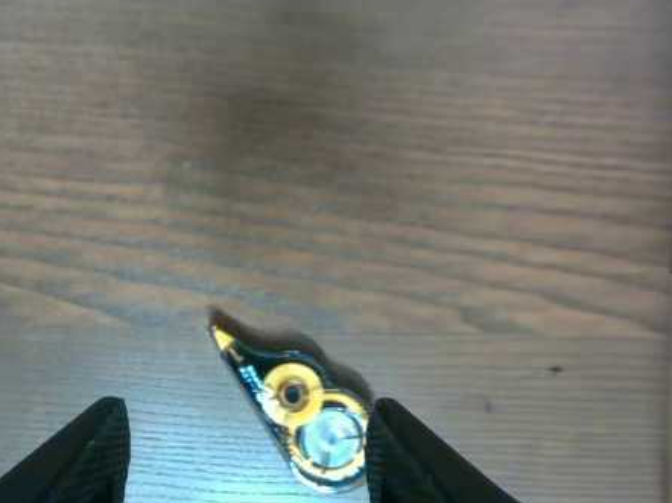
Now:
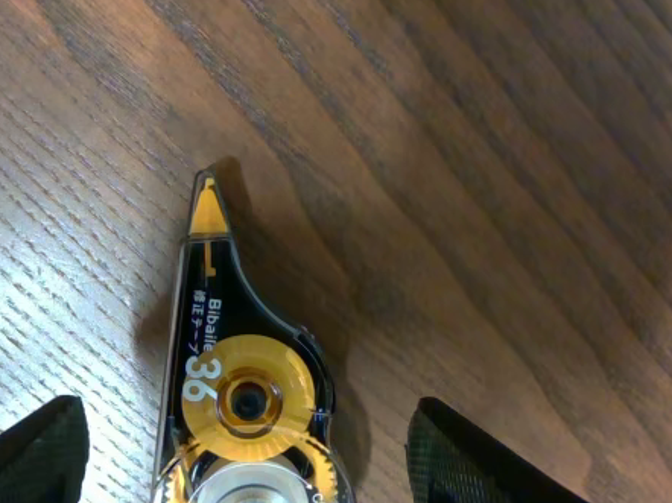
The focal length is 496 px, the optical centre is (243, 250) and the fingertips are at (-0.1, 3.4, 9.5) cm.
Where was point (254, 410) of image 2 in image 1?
[297, 396]
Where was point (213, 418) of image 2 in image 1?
[284, 412]
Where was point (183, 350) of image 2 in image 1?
[250, 394]
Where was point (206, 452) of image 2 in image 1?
[295, 429]
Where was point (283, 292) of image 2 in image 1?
[275, 344]
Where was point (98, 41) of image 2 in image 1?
[137, 310]
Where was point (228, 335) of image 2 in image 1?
[264, 376]
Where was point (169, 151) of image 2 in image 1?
[191, 327]
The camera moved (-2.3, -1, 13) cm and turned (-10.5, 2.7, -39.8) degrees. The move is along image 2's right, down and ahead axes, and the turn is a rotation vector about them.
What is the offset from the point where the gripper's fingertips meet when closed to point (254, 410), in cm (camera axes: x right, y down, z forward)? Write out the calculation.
Same point in image 1: (297, 396)
Lens distortion: small
Without the rotation = (297, 396) rotated by (10.5, -2.7, 39.8) degrees = (201, 301)
Shift in y = 301 - 410 = -109 px
Pixels from centre = 301 - 250 = 51 px
Depth = (focal length · move down - pixels from centre · move ahead) / shift = (496 · (-1) - 51 · 13) / (-109) = (-496 - 663) / (-109) = -1159 / (-109) = 10.6 cm
Right of the camera = (x - centre x) · depth / focal length = (254 - 243) · 10.6 / 496 = 0.2 cm
Down from the camera = (y - centre y) · depth / focal length = (410 - 250) · 10.6 / 496 = 3.4 cm
Offset = (right, down, depth) - fingertips = (0.2, 3.4, 10.6) - (-0.1, 3.4, 9.5) = (0.3, 0.0, 1.1) cm
If I closed now, would that point be between the fingertips? maybe
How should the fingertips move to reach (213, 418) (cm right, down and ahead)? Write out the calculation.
Same point in image 1: (284, 412)
Lens distortion: small
Without the rotation = (284, 412) rotated by (10.5, -2.7, 39.8) degrees = (182, 305)
Shift in y = 305 - 418 = -113 px
Pixels from centre = 305 - 250 = 55 px
Depth = (focal length · move down - pixels from centre · move ahead) / shift = (496 · (-1) - 55 · 13) / (-113) = (-496 - 715) / (-113) = -1211 / (-113) = 10.7 cm
Right of the camera = (x - centre x) · depth / focal length = (213 - 243) · 10.7 / 496 = -0.6 cm
Down from the camera = (y - centre y) · depth / focal length = (418 - 250) · 10.7 / 496 = 3.6 cm
Offset = (right, down, depth) - fingertips = (-0.6, 3.6, 10.7) - (-0.1, 3.4, 9.5) = (-0.5, 0.2, 1.2) cm
If I closed now, would that point be between the fingertips? maybe
